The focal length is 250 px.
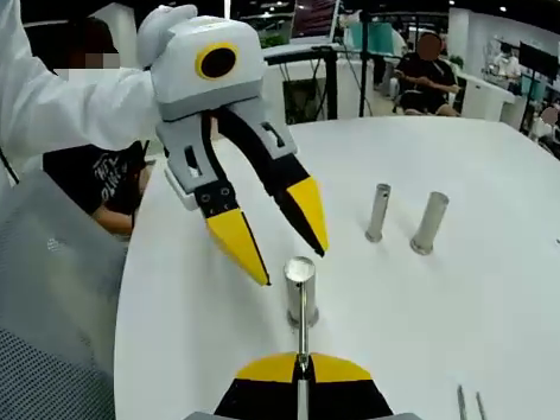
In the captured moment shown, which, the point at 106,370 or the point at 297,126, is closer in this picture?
the point at 106,370

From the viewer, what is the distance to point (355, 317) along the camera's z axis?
0.182m

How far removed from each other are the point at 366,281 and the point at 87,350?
11.33 inches

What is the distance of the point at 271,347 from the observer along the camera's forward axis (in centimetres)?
17.0

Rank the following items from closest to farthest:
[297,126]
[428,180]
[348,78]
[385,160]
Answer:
[428,180], [385,160], [297,126], [348,78]

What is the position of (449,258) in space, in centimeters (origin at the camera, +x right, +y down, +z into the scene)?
(17.5, 4.5, 21.6)

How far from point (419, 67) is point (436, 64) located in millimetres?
182

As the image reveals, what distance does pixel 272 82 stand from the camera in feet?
5.681

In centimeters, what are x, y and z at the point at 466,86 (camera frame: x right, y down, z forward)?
(229.7, -168.1, 225.6)

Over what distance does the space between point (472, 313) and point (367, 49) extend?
6.039 feet

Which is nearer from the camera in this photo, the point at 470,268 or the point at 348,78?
the point at 470,268

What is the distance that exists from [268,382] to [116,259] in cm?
27.2

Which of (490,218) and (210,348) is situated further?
(490,218)

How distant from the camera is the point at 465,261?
0.209m

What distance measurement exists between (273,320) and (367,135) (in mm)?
405

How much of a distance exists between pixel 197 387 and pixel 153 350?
2.13 inches

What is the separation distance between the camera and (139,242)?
281 millimetres

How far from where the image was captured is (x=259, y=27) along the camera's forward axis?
4.086 m

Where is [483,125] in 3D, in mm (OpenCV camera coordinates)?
(636, -300, 579)

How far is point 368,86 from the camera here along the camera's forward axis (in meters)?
1.836

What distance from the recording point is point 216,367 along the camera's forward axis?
0.521 feet

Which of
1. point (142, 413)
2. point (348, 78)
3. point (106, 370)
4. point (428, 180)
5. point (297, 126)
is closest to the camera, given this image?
point (142, 413)

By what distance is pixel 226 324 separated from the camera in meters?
0.188
